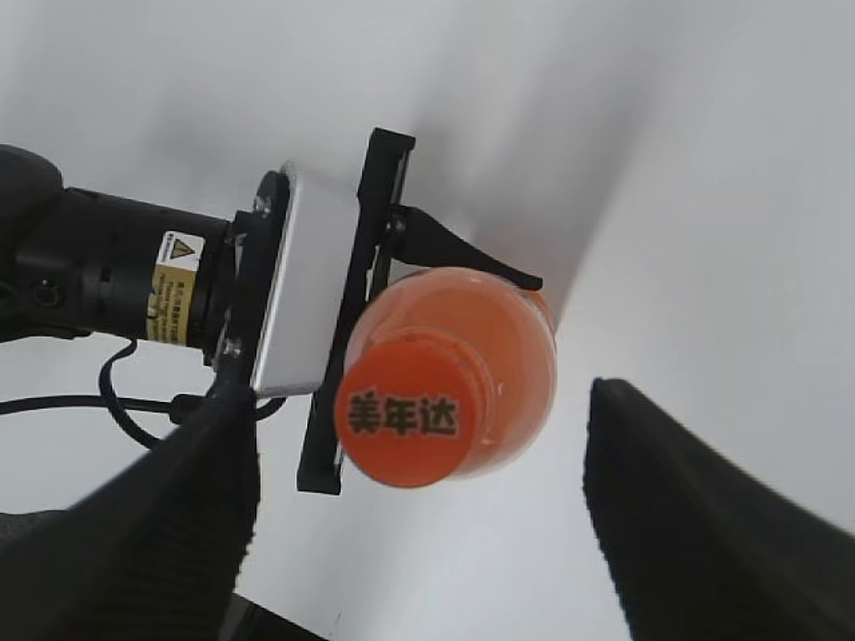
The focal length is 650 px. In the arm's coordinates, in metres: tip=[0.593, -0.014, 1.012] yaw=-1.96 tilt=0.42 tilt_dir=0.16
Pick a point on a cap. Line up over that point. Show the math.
Cap: pixel (404, 411)
Spot straight below the gripper: (430, 425)
Offset right in the picture ~ -0.005 m
Offset up in the picture ~ 0.002 m
Picture right, in the arm's axes = (cos(yaw), sin(yaw)) = (cos(-1.96), sin(-1.96)) = (-0.379, -0.925)
Picture up, in the arm's axes = (-sin(yaw), cos(yaw)) = (0.925, -0.379)
Move = offset right * picture right + offset up * picture up = -0.005 * (-0.379, -0.925) + 0.002 * (0.925, -0.379) = (0.004, 0.004) m
Goal = tip + move = (0.593, -0.014) + (0.004, 0.004) = (0.597, -0.010) m
Length of the move = sqrt(0.004**2 + 0.004**2) = 0.006 m
Lined up already (within 0.02 m)? 0.006 < 0.02, so yes
